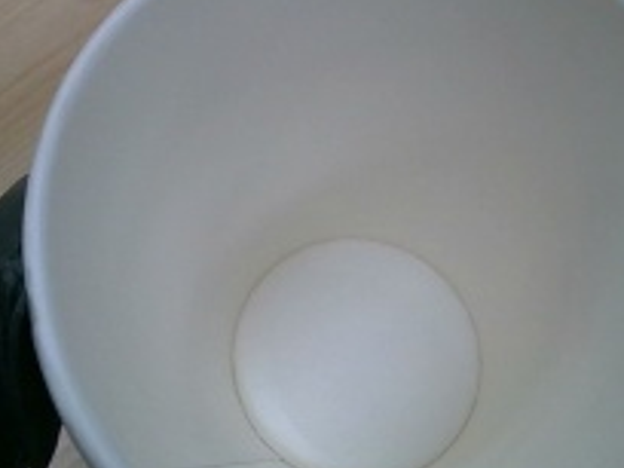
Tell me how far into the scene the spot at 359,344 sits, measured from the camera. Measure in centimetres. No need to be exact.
Estimated at 13 cm.
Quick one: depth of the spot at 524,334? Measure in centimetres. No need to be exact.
Approximately 10 cm.
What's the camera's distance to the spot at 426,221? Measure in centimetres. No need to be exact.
Roughly 12 cm.
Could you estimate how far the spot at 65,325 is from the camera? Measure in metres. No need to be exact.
Roughly 0.07 m from the viewpoint.
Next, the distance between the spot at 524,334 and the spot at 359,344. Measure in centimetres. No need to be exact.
About 4 cm.
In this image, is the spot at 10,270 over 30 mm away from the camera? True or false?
true
